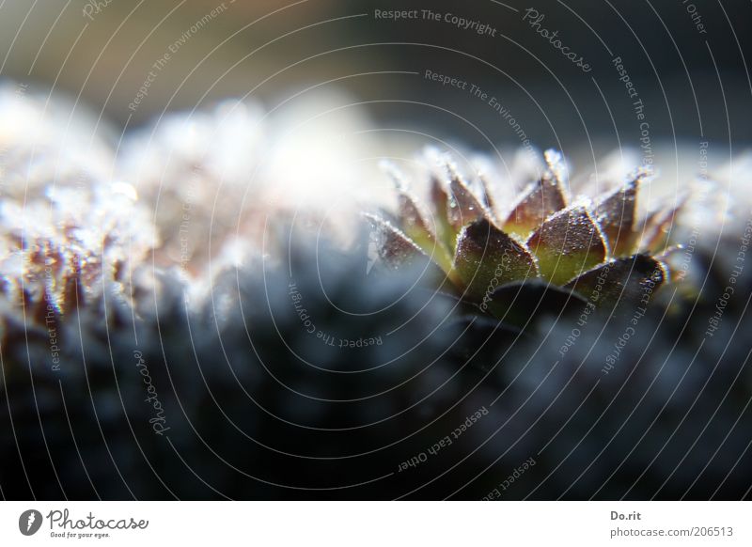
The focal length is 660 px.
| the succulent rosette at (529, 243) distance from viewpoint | 6.9 cm |
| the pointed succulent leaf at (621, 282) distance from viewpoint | 6.7 cm |
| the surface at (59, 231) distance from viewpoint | 7.5 cm |
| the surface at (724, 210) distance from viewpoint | 8.2 cm |
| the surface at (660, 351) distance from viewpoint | 7.6 cm |
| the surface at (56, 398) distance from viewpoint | 7.4 cm |
